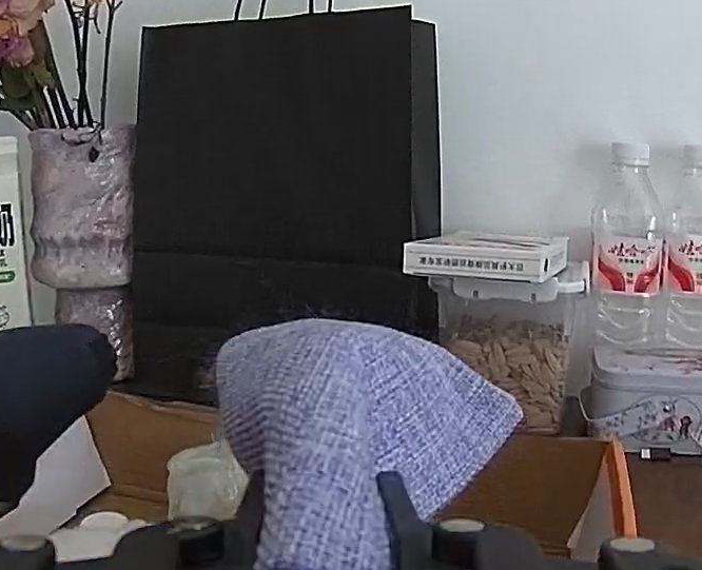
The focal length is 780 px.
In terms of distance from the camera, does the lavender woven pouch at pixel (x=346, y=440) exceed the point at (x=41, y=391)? No
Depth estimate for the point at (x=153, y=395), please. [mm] Roughly 691mm
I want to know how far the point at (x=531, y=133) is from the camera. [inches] Roughly 26.5in
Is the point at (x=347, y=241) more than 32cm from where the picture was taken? Yes
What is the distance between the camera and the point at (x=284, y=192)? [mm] Roughly 632mm
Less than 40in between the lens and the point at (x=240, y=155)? Yes
